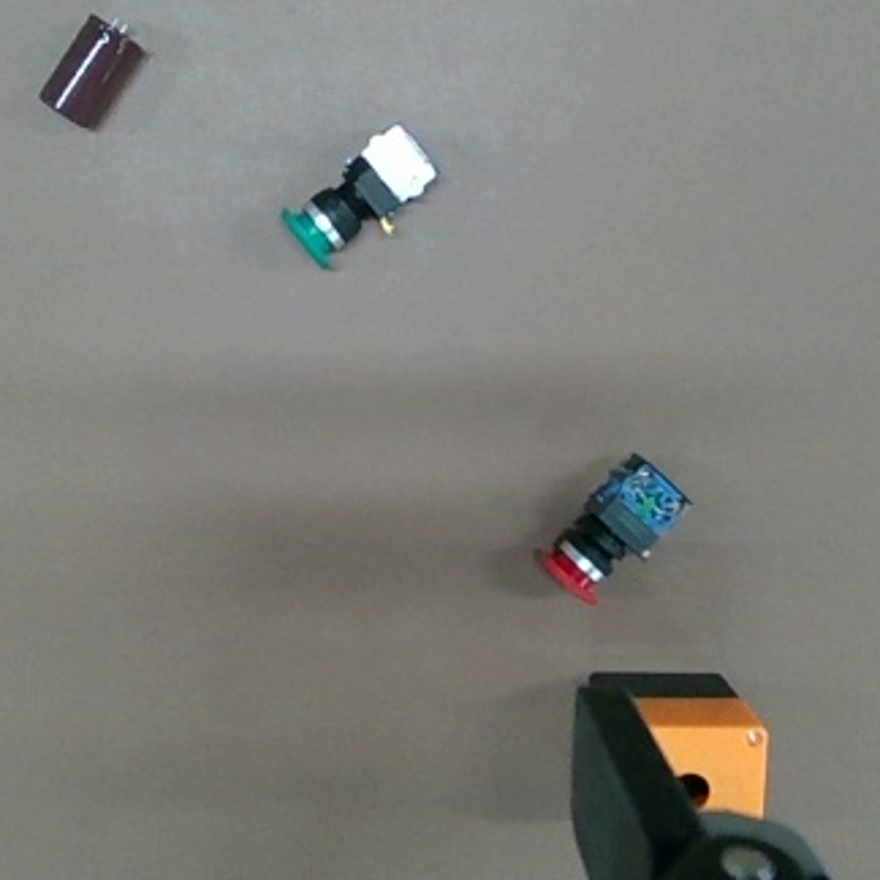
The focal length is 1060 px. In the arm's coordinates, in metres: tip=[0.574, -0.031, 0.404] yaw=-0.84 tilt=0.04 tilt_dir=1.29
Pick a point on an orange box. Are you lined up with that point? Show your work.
Orange box: pixel (693, 740)
Spot straight below the gripper: (332, 372)
Error right in the image: about 0.181 m
Error up in the image: about -0.183 m
Image right, in the arm's axes = (cos(yaw), sin(yaw)) = (cos(-0.84), sin(-0.84)) = (0.667, -0.745)
Image up, in the arm's axes = (-sin(yaw), cos(yaw)) = (0.745, 0.667)
Move = error right * image right + error up * image up = 0.181 * (0.667, -0.745) + (-0.183) * (0.745, 0.667) = (-0.016, -0.257) m
New position = tip + move = (0.574, -0.031) + (-0.016, -0.257) = (0.558, -0.288) m
Length of the move = sqrt((-0.016)^2 + (-0.257)^2) = 0.257 m
Lined up (within 0.02 m)? 0.257 >= 0.02, so no
